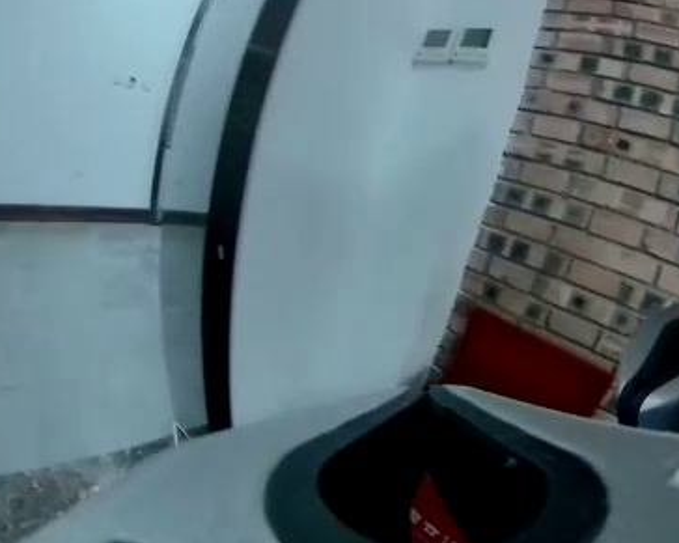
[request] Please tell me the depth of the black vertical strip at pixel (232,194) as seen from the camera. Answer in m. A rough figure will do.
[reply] 0.43 m
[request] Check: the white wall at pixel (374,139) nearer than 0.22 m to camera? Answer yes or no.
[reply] no
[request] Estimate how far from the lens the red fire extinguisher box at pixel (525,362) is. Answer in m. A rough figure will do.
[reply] 0.56 m
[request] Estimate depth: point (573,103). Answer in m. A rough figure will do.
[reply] 0.42 m
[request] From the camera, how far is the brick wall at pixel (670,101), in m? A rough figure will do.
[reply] 0.26 m
